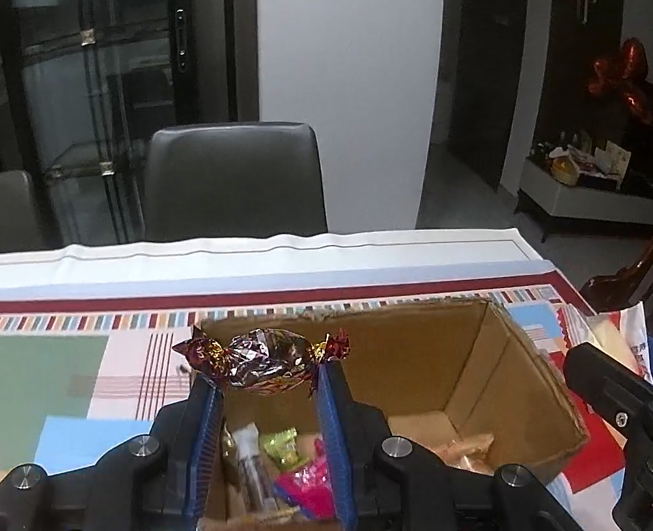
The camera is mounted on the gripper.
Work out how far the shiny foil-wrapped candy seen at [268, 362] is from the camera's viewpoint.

10.9 centimetres

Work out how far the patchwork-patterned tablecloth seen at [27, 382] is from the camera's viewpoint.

34.7 centimetres

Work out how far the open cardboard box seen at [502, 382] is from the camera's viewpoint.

28.9 centimetres

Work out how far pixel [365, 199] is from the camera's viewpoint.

143.8 centimetres

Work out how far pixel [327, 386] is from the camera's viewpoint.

10.5 centimetres

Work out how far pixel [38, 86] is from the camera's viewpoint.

106.4 centimetres

